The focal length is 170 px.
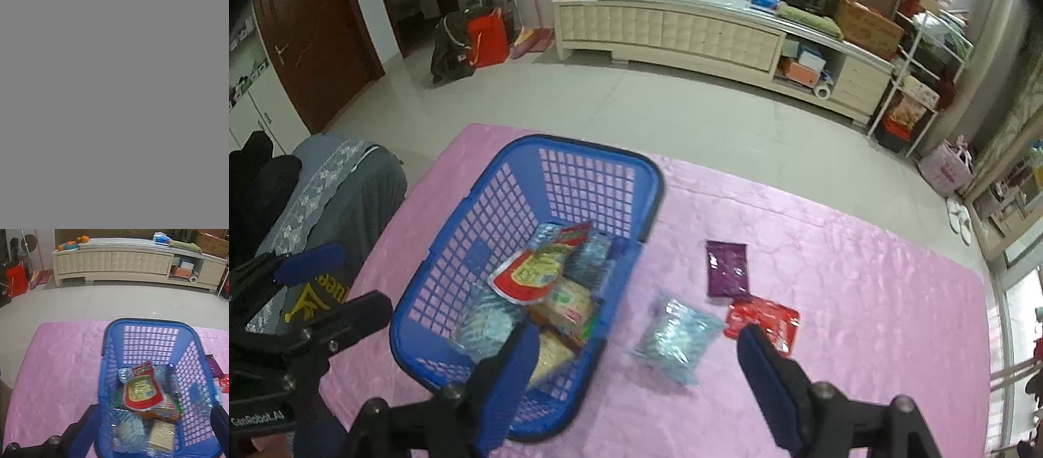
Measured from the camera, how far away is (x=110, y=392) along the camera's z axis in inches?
10.05

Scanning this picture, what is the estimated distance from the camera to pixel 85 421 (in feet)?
0.297

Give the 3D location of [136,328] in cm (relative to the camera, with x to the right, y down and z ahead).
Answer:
(4.2, -2.9, 31.4)

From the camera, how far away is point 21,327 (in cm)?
115.9

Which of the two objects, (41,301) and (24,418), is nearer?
(24,418)

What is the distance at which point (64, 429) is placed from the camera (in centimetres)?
28.4

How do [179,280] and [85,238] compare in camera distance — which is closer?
[85,238]

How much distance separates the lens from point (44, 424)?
0.288 metres

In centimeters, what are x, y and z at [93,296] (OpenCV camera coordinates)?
(-19.0, -39.5, 135.1)

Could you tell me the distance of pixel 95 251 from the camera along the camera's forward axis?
1262mm

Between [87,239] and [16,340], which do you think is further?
[87,239]

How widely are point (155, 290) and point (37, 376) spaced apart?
130.0cm

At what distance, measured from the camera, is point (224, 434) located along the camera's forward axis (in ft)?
0.215

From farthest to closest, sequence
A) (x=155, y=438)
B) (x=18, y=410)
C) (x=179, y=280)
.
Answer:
(x=179, y=280) > (x=18, y=410) > (x=155, y=438)

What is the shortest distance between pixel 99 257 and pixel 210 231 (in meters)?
1.180

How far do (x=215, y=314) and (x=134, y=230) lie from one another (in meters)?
1.156

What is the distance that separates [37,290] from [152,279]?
3.771ft

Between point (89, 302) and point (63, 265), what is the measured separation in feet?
1.597

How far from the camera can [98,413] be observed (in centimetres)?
10.9

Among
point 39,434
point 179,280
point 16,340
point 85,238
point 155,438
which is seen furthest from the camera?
point 179,280

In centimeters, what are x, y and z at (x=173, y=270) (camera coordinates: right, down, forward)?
(51.9, -71.9, 139.5)

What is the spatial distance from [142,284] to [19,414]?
4.782 feet

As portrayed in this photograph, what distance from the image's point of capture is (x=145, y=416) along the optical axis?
0.867 ft
